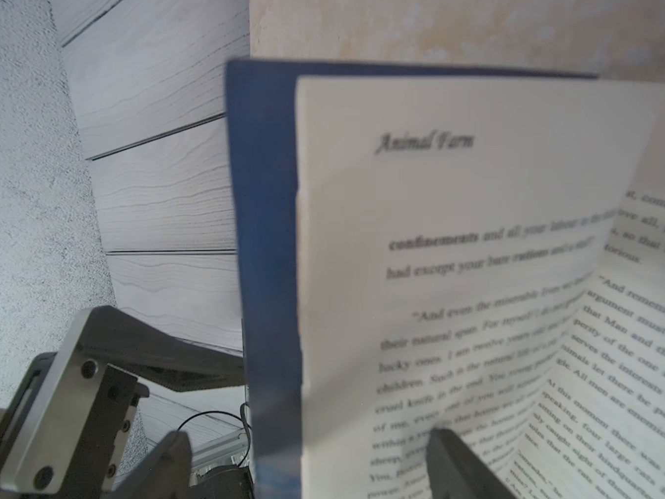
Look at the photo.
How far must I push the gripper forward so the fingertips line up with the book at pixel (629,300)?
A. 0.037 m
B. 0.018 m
A. 0.037 m
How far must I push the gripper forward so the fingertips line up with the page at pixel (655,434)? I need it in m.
0.016 m
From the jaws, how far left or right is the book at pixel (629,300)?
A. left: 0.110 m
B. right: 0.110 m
B. right: 0.110 m
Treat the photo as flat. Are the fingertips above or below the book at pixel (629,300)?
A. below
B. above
A. below
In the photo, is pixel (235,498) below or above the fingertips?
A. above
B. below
B. below
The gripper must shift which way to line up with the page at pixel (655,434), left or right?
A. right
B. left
A. right
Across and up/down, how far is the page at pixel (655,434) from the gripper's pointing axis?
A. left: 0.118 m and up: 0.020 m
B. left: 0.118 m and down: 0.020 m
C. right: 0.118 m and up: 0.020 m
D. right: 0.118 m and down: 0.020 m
D. right: 0.118 m and down: 0.020 m
